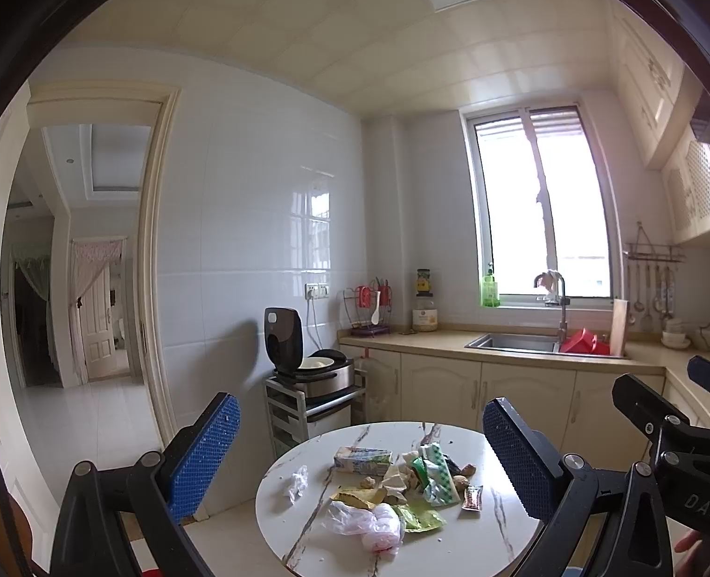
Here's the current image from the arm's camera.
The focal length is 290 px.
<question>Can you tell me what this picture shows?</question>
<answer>A kitchen with pale cabinets and a bright window, where a round table holds a pile of wrappers and crumpled bags in front of a two-jawed gripper.</answer>
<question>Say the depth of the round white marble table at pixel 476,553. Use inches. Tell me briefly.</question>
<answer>Roughly 9.8 in from the viewpoint.</answer>
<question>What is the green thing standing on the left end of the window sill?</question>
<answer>It is a green bottle that looks like dish soap.</answer>
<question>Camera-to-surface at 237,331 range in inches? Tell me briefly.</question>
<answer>48.1 in.</answer>
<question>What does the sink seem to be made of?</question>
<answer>Stainless steel</answer>
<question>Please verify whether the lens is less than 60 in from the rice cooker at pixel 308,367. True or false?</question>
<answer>True</answer>
